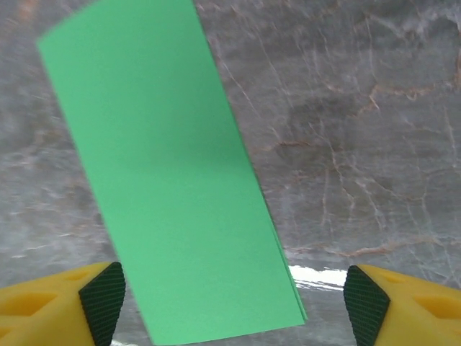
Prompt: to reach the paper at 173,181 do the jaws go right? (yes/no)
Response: no

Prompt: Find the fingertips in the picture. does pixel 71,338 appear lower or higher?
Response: lower

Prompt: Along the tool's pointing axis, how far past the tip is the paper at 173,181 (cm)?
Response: 6.4

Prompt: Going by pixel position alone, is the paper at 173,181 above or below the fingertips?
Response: above

